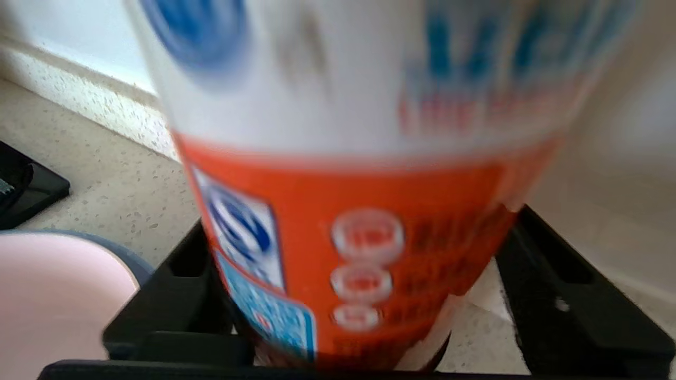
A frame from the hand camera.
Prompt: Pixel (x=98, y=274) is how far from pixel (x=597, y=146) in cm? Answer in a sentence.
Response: The 3D distance between pixel (x=597, y=146) and pixel (x=98, y=274) comes to 23.8cm.

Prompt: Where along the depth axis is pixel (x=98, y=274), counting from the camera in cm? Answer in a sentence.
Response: Pixel (x=98, y=274) is at a depth of 16.5cm.

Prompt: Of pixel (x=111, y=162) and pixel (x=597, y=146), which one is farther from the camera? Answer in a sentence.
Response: Looking at pixel (x=597, y=146) and pixel (x=111, y=162), the one further back is pixel (x=111, y=162).

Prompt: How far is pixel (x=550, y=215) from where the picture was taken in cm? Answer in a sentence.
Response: The estimated depth of pixel (x=550, y=215) from the camera is 17.7cm.

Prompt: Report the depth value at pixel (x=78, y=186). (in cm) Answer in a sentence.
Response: Looking through the camera, pixel (x=78, y=186) is about 25.0cm away.

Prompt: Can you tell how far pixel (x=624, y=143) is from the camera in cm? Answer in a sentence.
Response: Measured from the camera, pixel (x=624, y=143) is 14.2cm away.

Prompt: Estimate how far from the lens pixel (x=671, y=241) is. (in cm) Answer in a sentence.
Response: From the lens, pixel (x=671, y=241) is about 15.6cm away.

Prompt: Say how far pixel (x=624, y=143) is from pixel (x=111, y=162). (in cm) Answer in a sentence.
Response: Measured point to point, pixel (x=624, y=143) and pixel (x=111, y=162) are 33.3cm apart.

